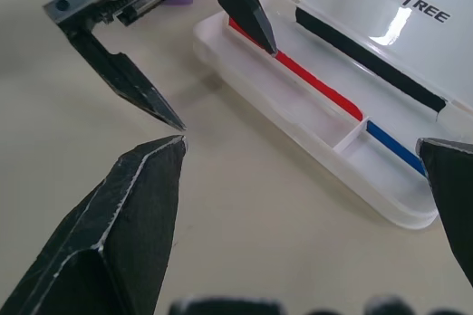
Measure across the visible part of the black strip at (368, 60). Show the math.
True size ≈ 13.2 cm
Opposite edges: (296, 13), (442, 108)
Apparent size = √((442 − 296)² + (108 − 13)²) = 174 px
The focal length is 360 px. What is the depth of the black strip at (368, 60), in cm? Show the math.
Depth = focal length × true size ÷ apparent size = 360 × 13.2 ÷ 174 = 27.3 cm
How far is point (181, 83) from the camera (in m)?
0.251
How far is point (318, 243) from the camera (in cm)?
18.8
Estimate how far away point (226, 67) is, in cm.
24.7
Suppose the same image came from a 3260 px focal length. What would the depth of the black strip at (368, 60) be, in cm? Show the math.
Depth = focal length × true size ÷ apparent size = 3260 × 13.2 ÷ 174 = 247.3 cm
